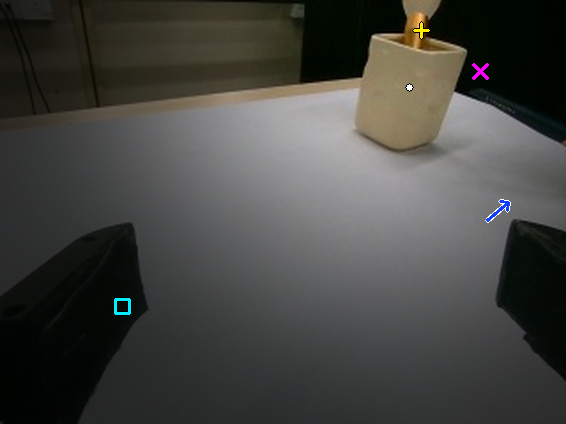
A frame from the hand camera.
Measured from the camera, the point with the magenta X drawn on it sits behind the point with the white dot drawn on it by 594 mm.
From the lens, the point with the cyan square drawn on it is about 82 mm away.
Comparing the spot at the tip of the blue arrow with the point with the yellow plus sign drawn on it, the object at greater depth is the point with the yellow plus sign drawn on it.
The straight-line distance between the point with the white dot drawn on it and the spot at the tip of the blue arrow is 148 mm.
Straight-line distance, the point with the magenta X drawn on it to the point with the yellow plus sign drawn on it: 683 mm.
